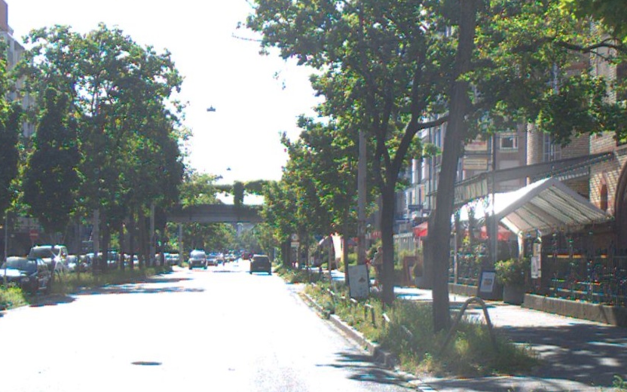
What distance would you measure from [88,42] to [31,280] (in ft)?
97.6

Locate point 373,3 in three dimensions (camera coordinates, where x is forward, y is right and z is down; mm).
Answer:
(26274, 1272, -3911)

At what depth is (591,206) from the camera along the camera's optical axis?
124 ft

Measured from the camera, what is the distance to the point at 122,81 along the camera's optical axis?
67.5 meters

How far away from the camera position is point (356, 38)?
26.4 meters

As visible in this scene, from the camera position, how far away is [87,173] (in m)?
64.4

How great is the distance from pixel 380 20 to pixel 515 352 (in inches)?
408

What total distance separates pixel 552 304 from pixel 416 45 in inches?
275

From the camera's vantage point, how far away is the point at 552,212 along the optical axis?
42.6 m

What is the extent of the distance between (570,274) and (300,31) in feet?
27.1

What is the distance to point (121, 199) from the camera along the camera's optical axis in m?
77.6

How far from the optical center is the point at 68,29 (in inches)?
2900

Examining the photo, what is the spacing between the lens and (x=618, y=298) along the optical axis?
24289 mm

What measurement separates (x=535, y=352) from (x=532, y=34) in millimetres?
5924

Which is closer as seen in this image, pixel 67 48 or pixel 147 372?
pixel 147 372

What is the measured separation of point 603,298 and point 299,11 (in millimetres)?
9806

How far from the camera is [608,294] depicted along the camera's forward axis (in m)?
24.9

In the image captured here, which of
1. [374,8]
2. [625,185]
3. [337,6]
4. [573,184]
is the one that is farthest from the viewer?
[573,184]

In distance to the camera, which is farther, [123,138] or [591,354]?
[123,138]

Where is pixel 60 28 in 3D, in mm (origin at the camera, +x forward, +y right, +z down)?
(73361, -15209, -9578)

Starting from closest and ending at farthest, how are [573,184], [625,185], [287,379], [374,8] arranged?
[287,379] → [374,8] → [625,185] → [573,184]

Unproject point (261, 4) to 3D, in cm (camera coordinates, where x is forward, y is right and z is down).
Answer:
(2747, -117, -408)

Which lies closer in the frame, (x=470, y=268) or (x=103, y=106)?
(x=470, y=268)
